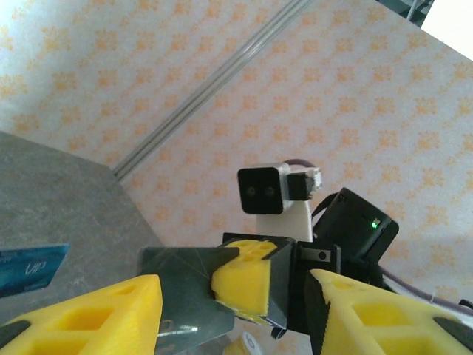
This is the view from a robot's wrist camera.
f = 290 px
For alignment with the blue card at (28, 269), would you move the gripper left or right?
left
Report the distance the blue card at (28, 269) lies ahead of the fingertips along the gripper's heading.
~0.15 m
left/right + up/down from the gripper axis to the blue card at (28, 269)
0.21 m left; 0.14 m down
